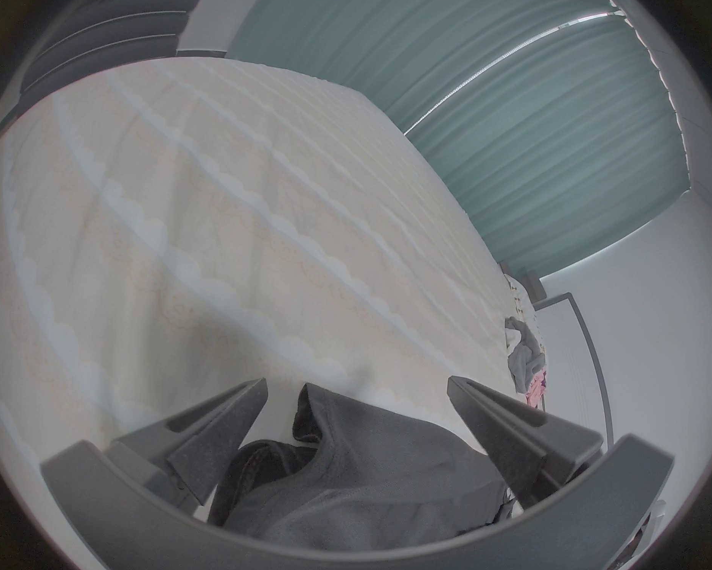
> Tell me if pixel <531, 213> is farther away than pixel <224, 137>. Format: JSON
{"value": true}
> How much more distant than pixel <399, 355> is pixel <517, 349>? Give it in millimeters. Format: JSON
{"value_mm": 314}
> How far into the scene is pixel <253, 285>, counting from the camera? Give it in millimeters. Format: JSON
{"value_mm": 116}
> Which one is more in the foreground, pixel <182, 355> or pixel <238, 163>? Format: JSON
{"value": "pixel <182, 355>"}
